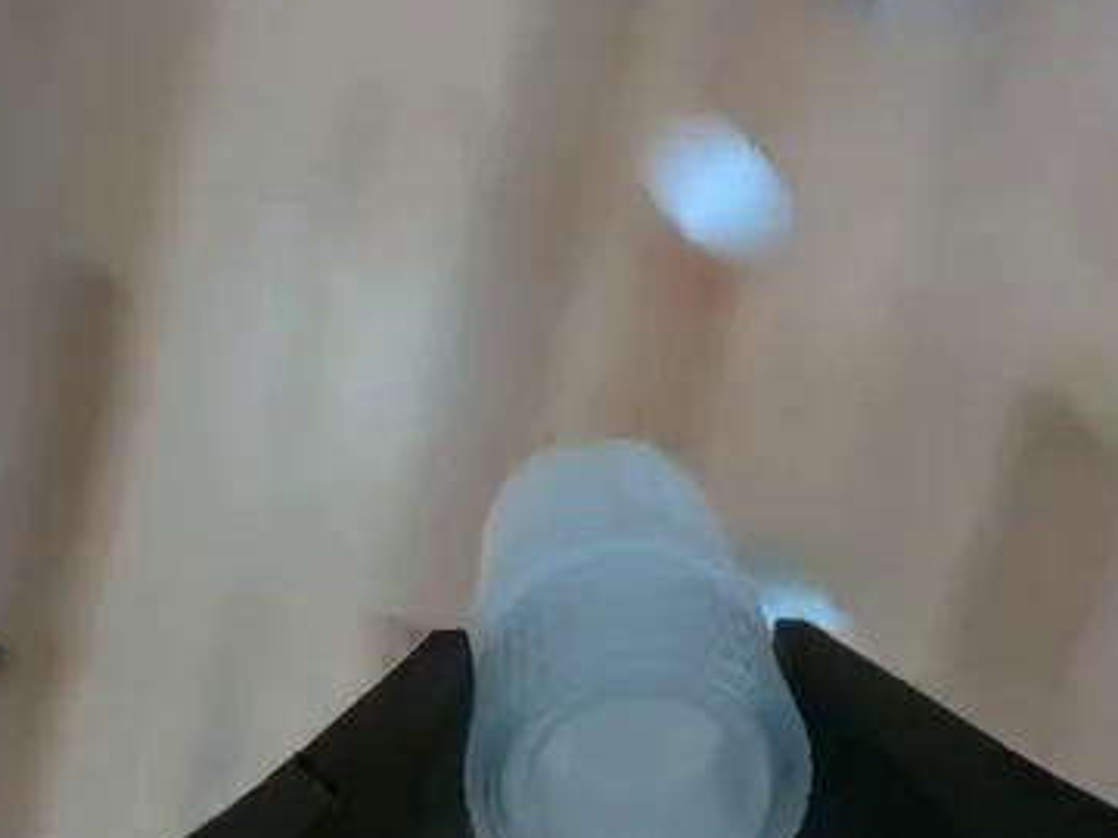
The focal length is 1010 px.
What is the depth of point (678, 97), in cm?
29.4
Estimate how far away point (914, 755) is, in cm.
7.4
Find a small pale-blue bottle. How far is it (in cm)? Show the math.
Location: (628, 696)
Opposite edges: (476, 684), (787, 684)
Size in pixels = 787 − 476 = 311 px
Real size ≈ 2.8 cm
Distance = focal length × real size ÷ size in pixels = 1010 × 2.8 ÷ 311 = 9.1 cm
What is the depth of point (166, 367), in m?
0.311
